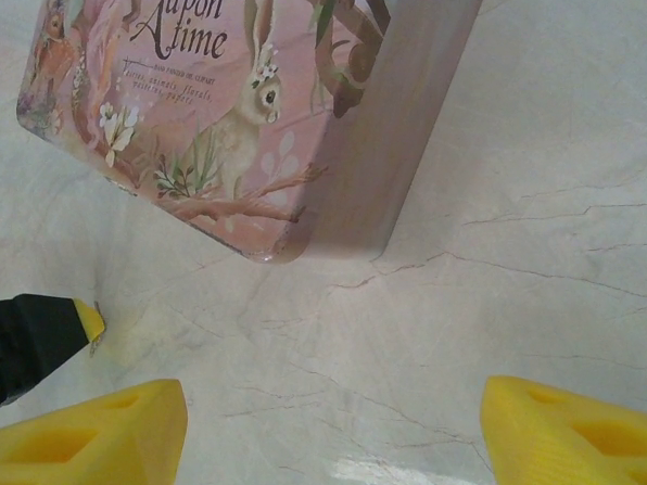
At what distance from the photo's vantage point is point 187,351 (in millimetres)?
298

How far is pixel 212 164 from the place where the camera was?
0.169m

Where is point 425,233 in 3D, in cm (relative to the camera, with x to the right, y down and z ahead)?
(4.9, -0.4, 20.7)

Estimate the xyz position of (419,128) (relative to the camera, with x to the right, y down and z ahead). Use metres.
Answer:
(0.044, -0.052, 0.195)

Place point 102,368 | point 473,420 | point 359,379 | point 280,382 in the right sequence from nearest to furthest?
point 473,420 → point 359,379 → point 280,382 → point 102,368

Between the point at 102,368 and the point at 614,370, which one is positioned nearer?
the point at 614,370

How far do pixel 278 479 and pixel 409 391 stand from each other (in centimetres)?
10.3

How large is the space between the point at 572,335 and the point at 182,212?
167 mm

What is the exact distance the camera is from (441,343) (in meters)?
0.200

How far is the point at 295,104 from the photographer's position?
14.7 cm

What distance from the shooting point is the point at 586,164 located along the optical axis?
17.1 centimetres

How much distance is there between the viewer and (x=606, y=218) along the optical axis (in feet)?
0.545

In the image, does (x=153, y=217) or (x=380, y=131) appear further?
(x=153, y=217)

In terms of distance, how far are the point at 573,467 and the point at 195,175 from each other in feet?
0.511

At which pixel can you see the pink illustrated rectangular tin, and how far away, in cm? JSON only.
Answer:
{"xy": [200, 107], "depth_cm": 17.6}

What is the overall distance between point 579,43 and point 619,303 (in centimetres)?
10.7

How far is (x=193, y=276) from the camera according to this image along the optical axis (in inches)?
11.78

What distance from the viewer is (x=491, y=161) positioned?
0.192 metres
